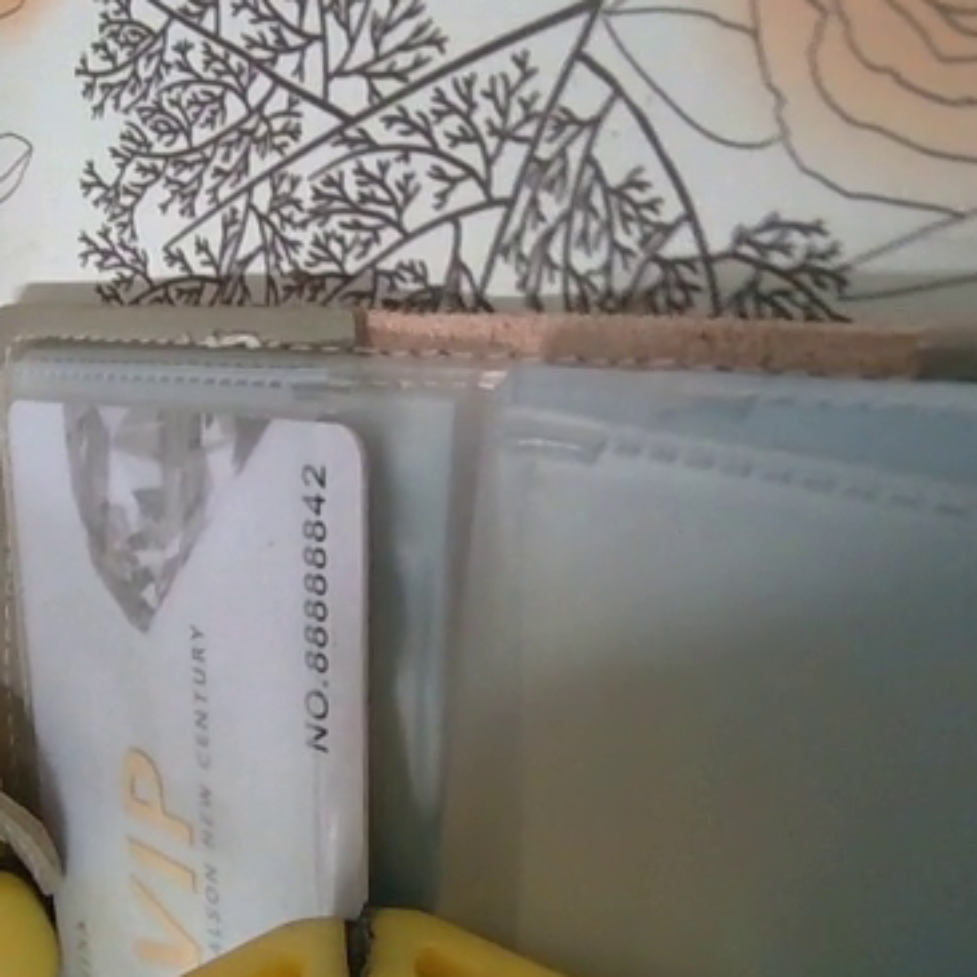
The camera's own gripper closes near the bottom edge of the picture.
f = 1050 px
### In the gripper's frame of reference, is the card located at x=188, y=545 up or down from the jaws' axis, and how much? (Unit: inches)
1.3 up

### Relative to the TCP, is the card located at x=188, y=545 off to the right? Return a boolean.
false

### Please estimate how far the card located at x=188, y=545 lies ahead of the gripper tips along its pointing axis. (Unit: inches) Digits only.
0.8

